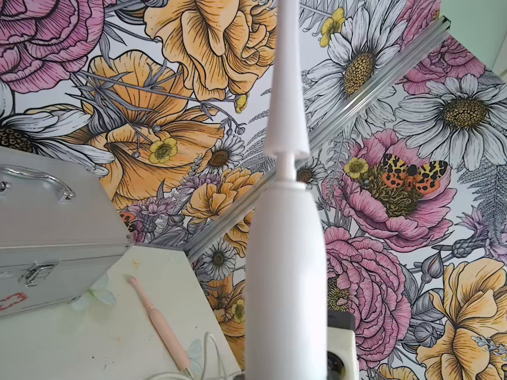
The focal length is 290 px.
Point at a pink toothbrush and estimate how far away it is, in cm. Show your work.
Pixel: (157, 321)
Edge pixels: (132, 277), (189, 372)
Size in pixels = √((189 - 132)² + (372 - 277)²) = 111 px
Physical size ≈ 23.6 cm
Distance = focal length · physical size / size in pixels = 290 · 23.6 / 111 = 61.7 cm
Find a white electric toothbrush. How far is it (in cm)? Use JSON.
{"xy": [287, 312], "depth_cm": 7.5}
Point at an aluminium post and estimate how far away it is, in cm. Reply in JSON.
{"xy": [330, 125], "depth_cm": 83.8}
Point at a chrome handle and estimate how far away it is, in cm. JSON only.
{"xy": [26, 172], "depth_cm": 38.0}
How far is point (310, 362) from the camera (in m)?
0.078
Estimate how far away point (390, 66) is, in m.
0.793
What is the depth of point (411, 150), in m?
0.768
